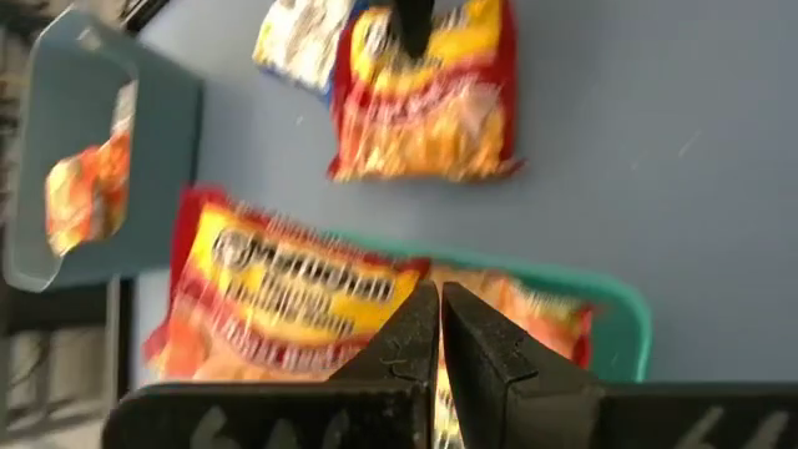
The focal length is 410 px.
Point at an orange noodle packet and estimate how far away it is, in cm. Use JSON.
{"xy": [425, 107], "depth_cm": 22.9}
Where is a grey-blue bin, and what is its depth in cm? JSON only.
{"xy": [90, 60], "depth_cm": 48.0}
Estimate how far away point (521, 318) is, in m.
0.186
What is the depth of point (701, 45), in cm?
19.6
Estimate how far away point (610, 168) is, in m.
0.214
